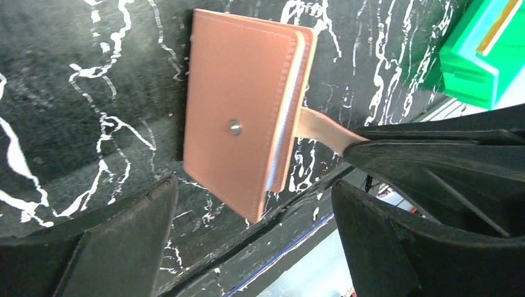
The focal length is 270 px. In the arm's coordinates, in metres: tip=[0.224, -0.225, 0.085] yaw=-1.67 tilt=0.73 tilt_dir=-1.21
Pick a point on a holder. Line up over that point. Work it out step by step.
Holder: at (244, 118)
Going straight down, the gripper lands at: (253, 182)
Gap right in the picture ~ 0.007 m, ignoring height (the point only appears left of the landing spot because of the viewpoint)
Gap up in the picture ~ 0.032 m
Picture right, in the arm's axes = (cos(yaw), sin(yaw)) = (cos(-1.67), sin(-1.67)) = (-0.099, -0.995)
Picture up, in the arm's axes = (-sin(yaw), cos(yaw)) = (0.995, -0.099)
Move = gap right * picture right + gap up * picture up = 0.007 * (-0.099, -0.995) + 0.032 * (0.995, -0.099) = (0.031, -0.010) m
Goal = tip + move = (0.224, -0.225) + (0.031, -0.010) = (0.255, -0.235) m
Distance to move = sqrt(0.031**2 + (-0.010)**2) = 0.033 m
Lined up already (within 0.02 m)? 0.033 >= 0.02, so no
